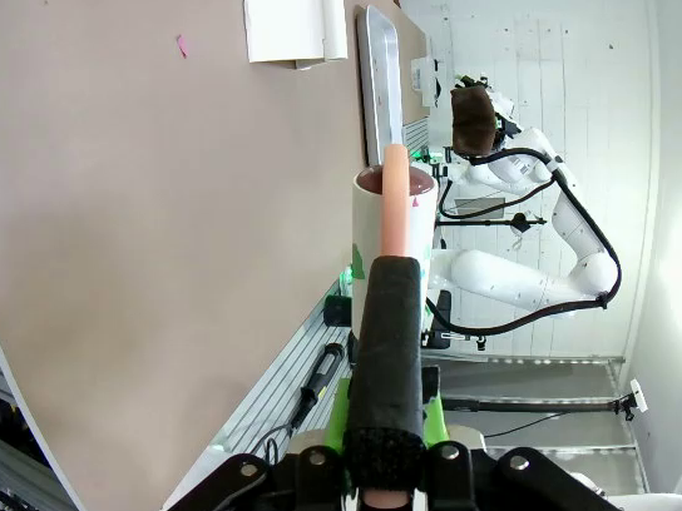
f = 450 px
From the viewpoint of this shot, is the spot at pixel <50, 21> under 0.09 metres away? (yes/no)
no
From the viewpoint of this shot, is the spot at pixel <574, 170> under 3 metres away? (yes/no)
no
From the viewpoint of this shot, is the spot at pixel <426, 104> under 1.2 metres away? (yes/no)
no
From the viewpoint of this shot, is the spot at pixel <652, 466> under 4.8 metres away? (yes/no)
yes
